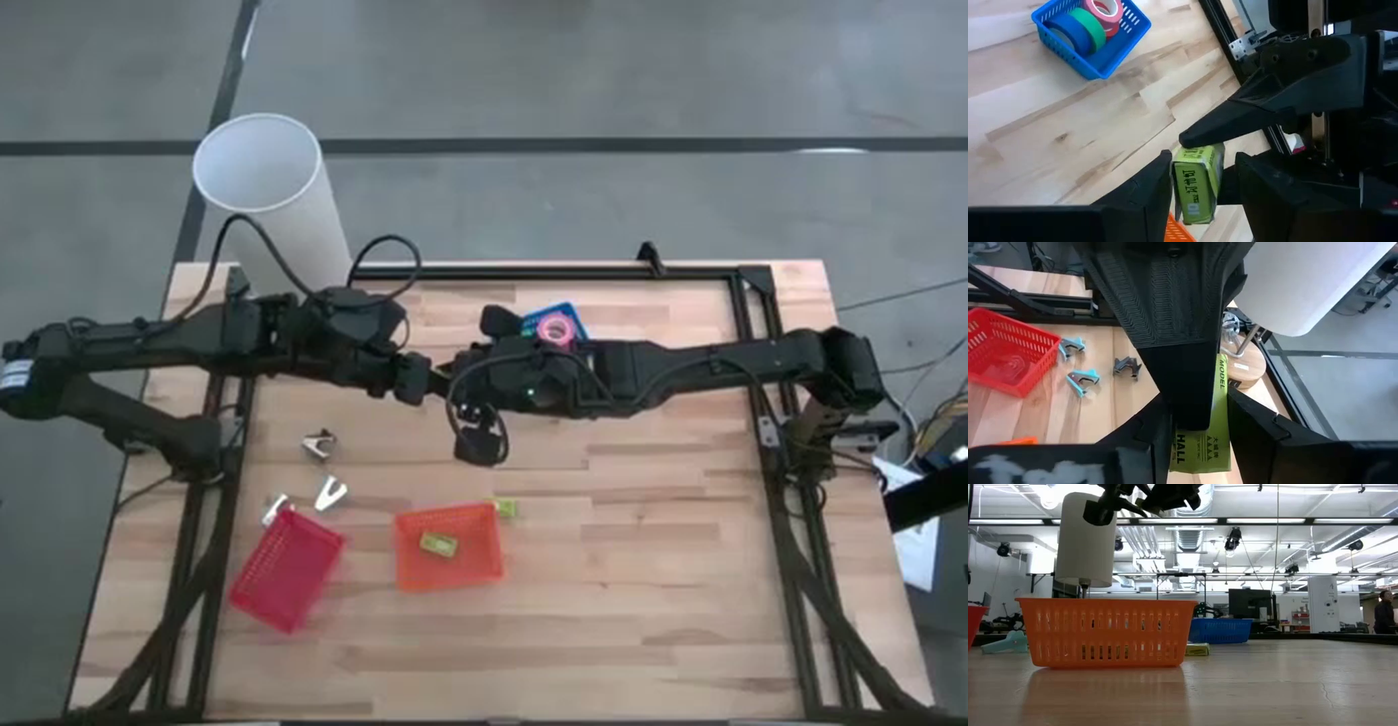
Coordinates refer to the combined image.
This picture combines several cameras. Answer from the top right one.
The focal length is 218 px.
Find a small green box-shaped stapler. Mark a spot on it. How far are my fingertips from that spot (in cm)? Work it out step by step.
Where the fingertips would meet: pixel (1205, 162), depth ≈ 11.0 cm
Small green box-shaped stapler: pixel (1197, 182), depth ≈ 8.2 cm
Forward = object depth - fingertip depth = 8.2 - 11.0 = -2.8 cm
Right of the fingertips ≈ -0.5 cm
Down from the fingertips ≈ 0.3 cm
Total distance = √(forward² + right² + down²) = √((-2.8)² + (-0.5)² + 0.3²) = 2.9 cm
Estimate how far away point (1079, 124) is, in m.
0.324
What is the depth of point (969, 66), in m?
0.256
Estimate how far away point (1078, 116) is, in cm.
32.6
